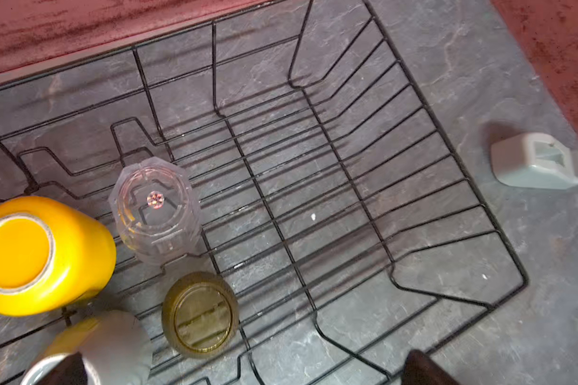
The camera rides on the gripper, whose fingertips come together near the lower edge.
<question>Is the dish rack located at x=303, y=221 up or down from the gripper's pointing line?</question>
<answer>You'd move down.</answer>
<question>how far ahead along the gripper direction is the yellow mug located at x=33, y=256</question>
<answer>11.4 centimeters more.</answer>
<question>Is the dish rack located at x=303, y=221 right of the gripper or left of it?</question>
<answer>Confirmed: right.</answer>
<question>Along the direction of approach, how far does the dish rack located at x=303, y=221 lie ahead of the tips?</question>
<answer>Something like 26.7 centimeters.</answer>
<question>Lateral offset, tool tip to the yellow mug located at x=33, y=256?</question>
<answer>Something like 14.4 centimeters to the left.</answer>
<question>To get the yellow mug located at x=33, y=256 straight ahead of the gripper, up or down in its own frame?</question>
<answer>Go down.</answer>
